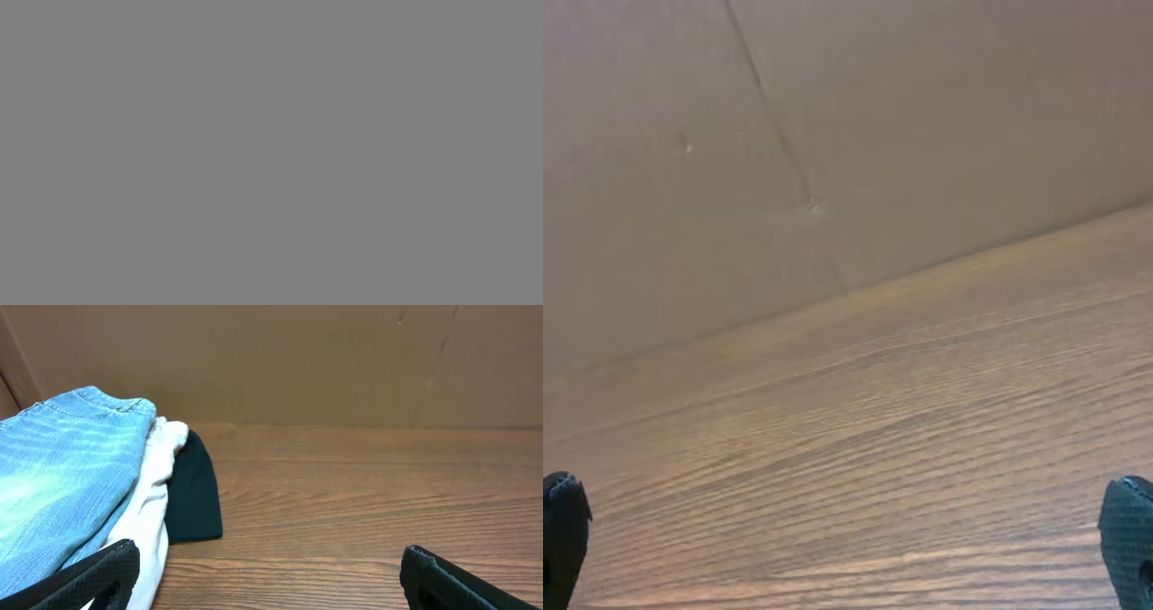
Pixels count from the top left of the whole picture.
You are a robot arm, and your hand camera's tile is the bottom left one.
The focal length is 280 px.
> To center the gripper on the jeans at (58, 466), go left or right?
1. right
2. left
2.
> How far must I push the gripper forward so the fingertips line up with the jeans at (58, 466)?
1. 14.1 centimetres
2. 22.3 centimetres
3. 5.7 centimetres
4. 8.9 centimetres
2.
